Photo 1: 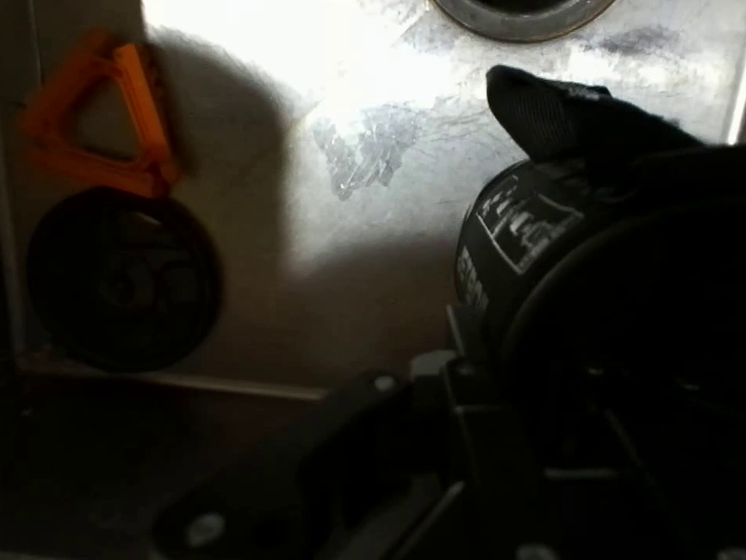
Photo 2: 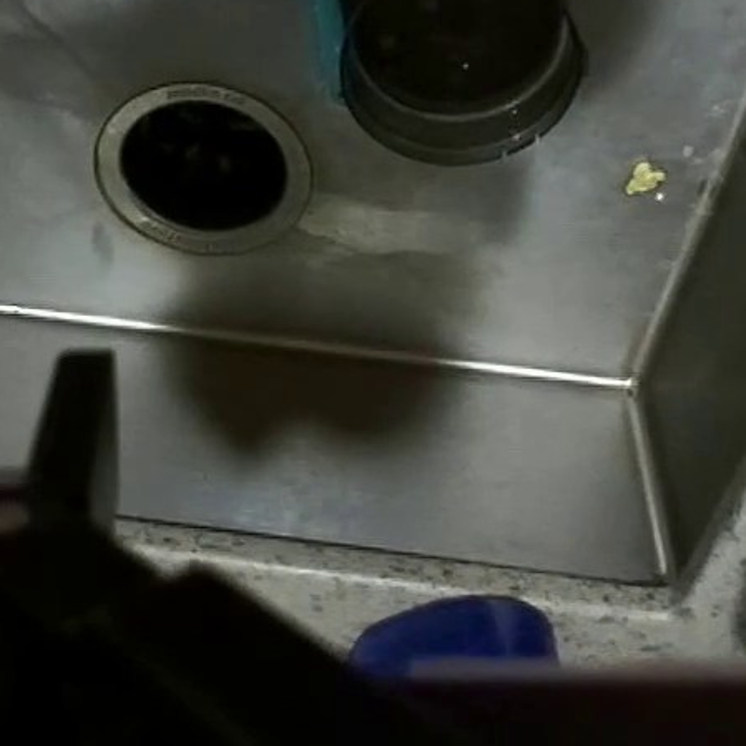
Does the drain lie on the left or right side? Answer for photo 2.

left

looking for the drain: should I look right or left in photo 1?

right

